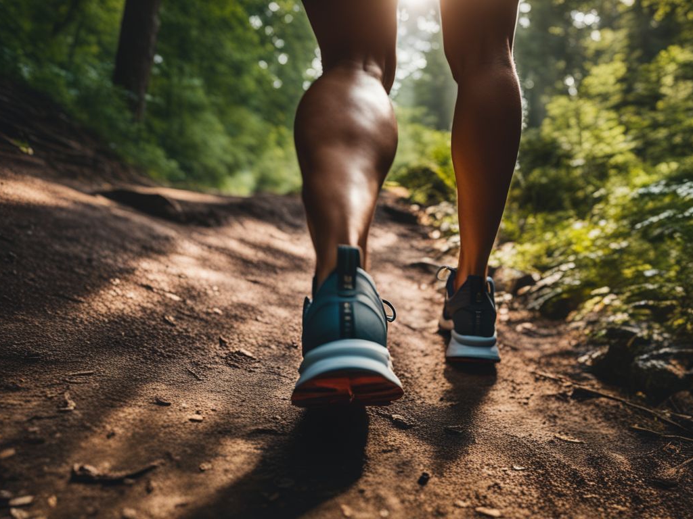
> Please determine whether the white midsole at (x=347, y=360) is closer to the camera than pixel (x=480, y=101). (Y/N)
Y.
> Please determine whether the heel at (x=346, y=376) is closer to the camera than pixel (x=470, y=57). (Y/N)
Y.
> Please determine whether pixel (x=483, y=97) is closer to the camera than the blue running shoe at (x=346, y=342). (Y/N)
N.
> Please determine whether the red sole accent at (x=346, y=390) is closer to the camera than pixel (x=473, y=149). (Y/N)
Y.
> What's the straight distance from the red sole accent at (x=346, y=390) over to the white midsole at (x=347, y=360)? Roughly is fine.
Approx. 5 cm.
